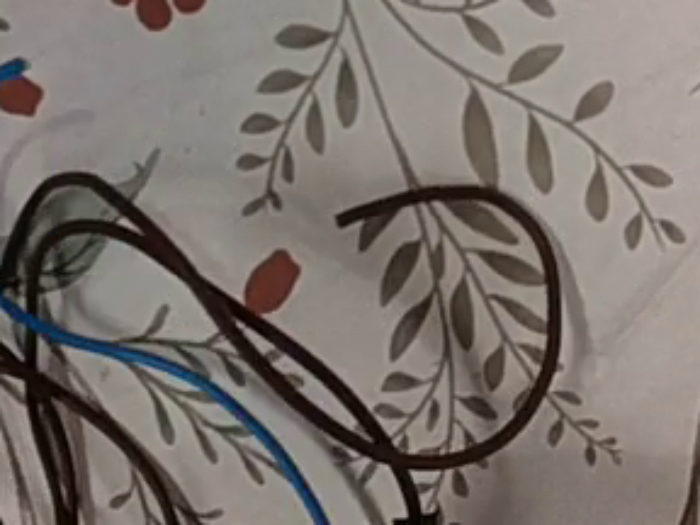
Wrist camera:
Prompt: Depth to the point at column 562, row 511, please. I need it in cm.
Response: 11 cm.

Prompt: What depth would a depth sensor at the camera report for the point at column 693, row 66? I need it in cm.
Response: It's about 10 cm away.

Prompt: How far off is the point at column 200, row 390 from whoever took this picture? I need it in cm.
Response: 12 cm or so.

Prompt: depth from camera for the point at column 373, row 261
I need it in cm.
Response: Somewhere near 11 cm.

